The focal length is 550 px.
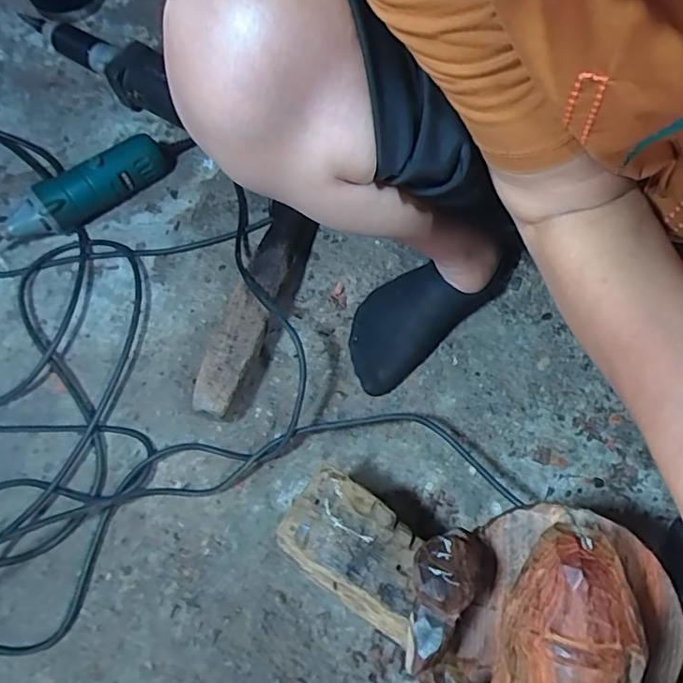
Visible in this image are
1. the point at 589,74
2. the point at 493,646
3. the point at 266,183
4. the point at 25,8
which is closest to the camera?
the point at 589,74

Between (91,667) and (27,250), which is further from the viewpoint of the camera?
(27,250)

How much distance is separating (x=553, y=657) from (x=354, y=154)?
277 mm

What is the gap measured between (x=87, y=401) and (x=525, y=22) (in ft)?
1.823

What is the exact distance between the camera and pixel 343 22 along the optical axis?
0.738 feet

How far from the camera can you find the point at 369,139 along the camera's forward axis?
254mm

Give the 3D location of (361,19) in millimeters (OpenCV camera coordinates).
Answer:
(9, -140, 229)

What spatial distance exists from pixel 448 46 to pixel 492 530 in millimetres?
306

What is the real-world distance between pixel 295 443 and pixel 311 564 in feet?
0.528

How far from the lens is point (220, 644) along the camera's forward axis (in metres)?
0.519

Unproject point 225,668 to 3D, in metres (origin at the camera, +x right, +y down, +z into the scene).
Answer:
(-0.101, 0.287, 0.512)

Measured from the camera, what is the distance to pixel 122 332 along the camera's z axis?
623 millimetres

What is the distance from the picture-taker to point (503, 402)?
56.6 centimetres

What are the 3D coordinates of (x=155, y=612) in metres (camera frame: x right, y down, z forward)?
(-0.168, 0.244, 0.528)

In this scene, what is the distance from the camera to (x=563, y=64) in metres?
0.204

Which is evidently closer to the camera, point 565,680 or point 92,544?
point 565,680

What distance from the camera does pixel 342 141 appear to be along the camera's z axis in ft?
0.829

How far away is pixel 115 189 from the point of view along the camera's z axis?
63.7cm

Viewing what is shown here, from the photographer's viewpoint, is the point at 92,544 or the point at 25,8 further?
the point at 25,8

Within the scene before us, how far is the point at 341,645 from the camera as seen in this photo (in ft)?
1.676

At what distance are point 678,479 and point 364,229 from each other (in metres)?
0.208

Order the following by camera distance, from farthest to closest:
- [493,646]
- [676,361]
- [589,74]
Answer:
1. [493,646]
2. [676,361]
3. [589,74]

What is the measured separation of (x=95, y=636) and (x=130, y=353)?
0.864ft
